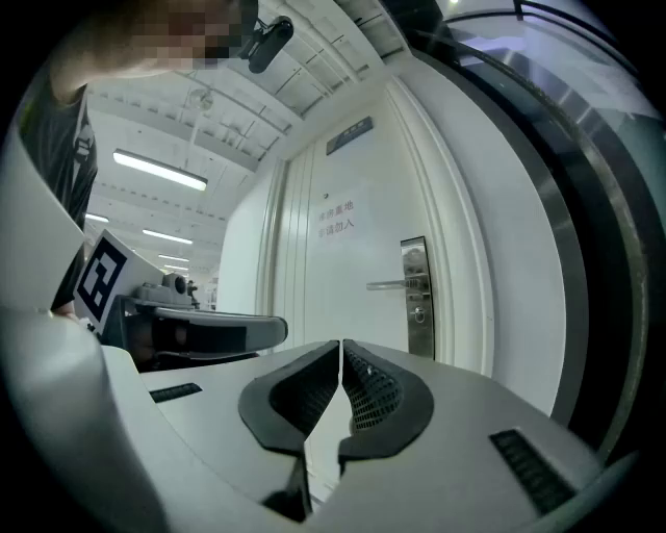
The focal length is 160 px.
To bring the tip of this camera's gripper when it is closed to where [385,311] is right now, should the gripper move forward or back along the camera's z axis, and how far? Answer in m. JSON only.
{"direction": "forward", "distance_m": 0.311}

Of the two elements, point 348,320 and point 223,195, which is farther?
point 223,195

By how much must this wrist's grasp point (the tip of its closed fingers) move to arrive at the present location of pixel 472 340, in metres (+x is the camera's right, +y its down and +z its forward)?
(0.281, 0.099, 0.132)

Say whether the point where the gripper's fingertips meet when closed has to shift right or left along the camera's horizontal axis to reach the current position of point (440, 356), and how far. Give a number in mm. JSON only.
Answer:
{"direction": "right", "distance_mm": 242}

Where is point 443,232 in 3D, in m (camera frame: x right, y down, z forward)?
(0.255, -0.077, 0.328)

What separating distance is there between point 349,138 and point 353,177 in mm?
296

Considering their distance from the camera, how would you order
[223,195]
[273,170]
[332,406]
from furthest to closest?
[223,195], [273,170], [332,406]

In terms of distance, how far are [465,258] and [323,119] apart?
1.25 metres

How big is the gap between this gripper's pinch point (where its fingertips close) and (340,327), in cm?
41.6

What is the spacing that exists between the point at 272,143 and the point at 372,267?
71.39 inches

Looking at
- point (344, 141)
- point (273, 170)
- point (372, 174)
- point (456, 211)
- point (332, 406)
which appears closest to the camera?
point (456, 211)

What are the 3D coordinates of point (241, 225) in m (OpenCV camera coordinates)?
(-0.822, -0.346, 1.226)

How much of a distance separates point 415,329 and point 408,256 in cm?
19.0

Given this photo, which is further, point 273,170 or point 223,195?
point 223,195

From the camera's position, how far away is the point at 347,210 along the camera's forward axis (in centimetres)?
58.4

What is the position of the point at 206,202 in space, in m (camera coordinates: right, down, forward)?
(-2.010, -0.971, 1.930)

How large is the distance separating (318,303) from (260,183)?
123.9cm

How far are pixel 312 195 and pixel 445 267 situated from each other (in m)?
0.67

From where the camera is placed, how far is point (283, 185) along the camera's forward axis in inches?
37.97

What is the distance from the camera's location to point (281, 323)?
0.12 meters

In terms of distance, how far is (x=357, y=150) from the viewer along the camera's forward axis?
628mm

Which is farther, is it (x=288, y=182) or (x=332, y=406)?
(x=288, y=182)

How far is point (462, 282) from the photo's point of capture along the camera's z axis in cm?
27.9

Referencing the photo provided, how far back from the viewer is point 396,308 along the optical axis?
400mm

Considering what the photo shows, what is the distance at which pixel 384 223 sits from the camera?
1.568ft

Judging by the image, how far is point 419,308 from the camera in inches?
13.96

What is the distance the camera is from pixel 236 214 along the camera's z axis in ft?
4.76
